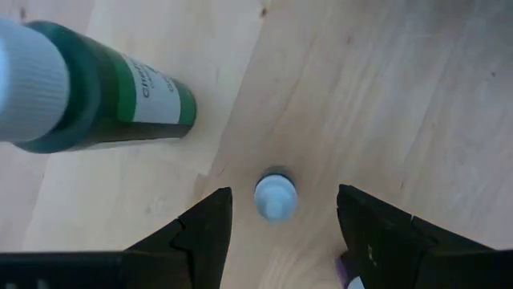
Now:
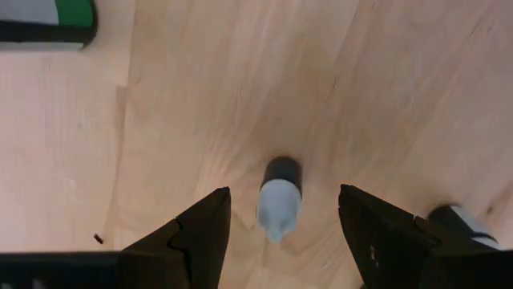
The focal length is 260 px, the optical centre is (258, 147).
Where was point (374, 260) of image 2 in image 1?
on the gripper
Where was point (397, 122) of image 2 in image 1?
[457, 218]
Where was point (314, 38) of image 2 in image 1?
[383, 145]
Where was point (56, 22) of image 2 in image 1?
[176, 122]
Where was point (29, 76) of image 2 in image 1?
[111, 162]
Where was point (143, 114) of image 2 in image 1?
hidden
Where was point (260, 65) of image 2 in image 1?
[336, 164]
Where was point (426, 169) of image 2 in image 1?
hidden
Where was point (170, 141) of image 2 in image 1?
[240, 230]
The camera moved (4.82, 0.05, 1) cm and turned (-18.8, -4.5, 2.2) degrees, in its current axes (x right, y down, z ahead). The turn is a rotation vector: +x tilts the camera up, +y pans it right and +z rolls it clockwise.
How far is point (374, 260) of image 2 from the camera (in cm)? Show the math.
In image 1: it moves with the camera, so can't triangulate
Depth ≈ 7.8 cm
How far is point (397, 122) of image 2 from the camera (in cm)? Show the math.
In image 1: (457, 218)
Lens distortion: small
Corrected for the turn = (457, 218) rotated by (18.8, 4.5, -2.2) degrees = (486, 124)
Parallax in x = 486 - 397 = 89 px
Pixels from centre = 486 - 258 = 228 px
Depth = (focal length * move right - pixels from centre * move ahead) / parallax = (260 * 4.82 - 228 * 1) / 89 = (1253.2 - 228) / 89 = 1025.2 / 89 = 11.5 cm
